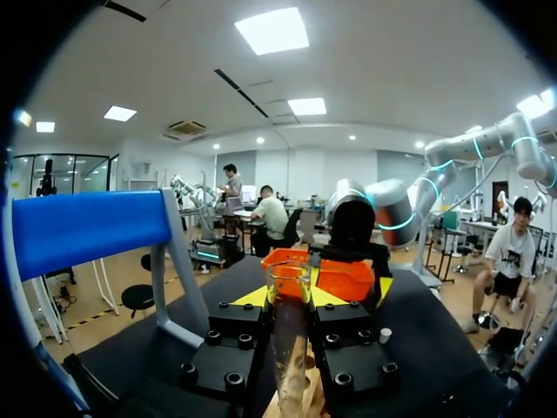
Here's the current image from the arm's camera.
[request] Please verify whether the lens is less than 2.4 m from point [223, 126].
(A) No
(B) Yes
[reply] A
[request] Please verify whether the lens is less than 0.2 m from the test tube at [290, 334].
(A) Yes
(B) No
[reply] A
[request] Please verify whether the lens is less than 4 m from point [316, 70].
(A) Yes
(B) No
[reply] A
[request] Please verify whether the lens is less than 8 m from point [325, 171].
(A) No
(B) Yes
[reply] B
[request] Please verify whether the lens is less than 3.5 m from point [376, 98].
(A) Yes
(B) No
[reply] A
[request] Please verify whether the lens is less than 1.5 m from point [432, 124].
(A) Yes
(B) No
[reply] B
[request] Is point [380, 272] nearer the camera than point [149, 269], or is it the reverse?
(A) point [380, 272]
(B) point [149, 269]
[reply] A
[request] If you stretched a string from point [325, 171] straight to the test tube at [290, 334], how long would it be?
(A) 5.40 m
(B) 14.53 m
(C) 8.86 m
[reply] A
